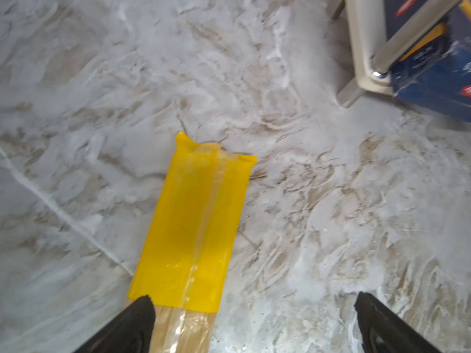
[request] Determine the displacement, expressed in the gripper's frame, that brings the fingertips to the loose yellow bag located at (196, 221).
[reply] 5.9 cm left, then 2.9 cm down, then 10.4 cm forward
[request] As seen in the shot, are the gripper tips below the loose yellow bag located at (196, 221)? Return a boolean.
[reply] true
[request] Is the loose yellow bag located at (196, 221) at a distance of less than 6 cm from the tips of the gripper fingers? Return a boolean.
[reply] false
